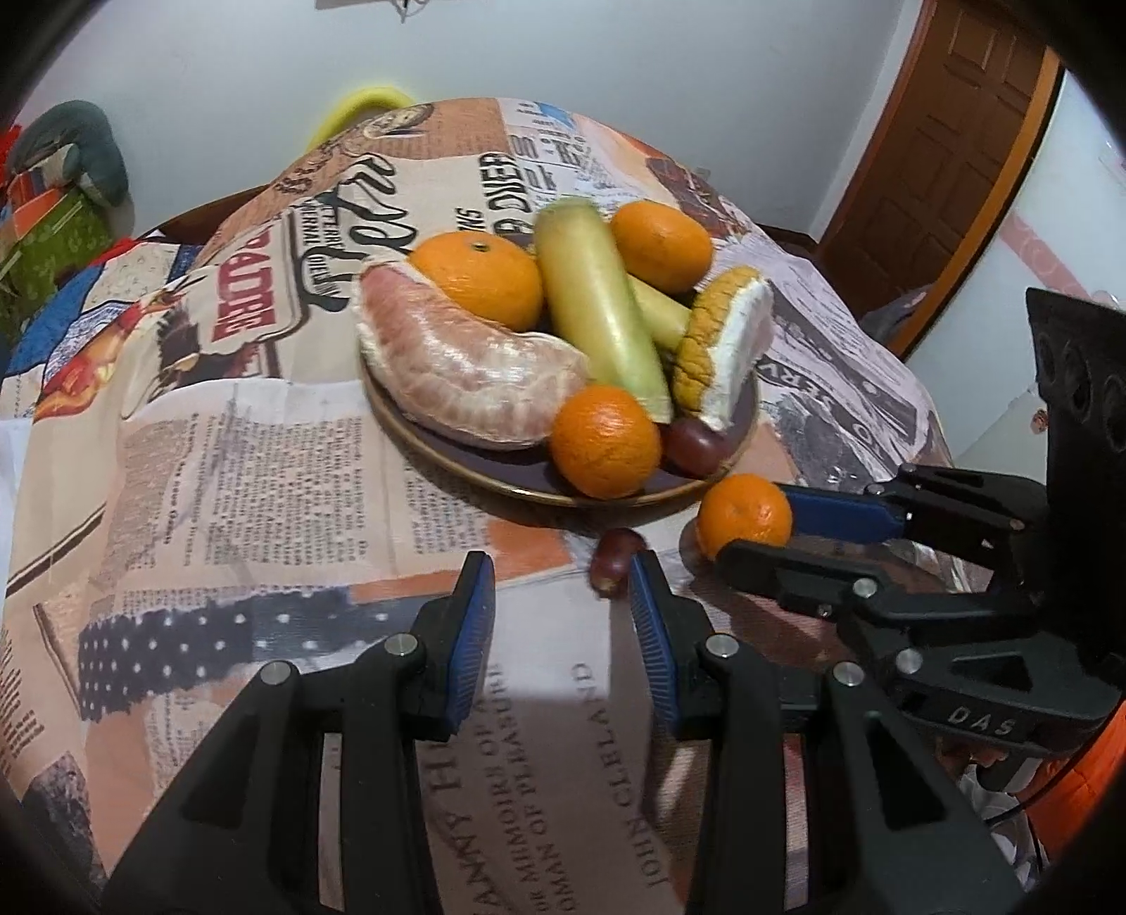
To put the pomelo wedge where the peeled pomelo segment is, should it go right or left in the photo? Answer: left
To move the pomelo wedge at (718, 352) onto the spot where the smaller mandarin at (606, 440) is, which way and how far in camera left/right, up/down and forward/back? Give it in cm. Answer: left 4.9 centimetres / down 3.6 centimetres / back 3.4 centimetres
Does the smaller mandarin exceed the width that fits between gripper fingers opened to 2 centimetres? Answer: yes
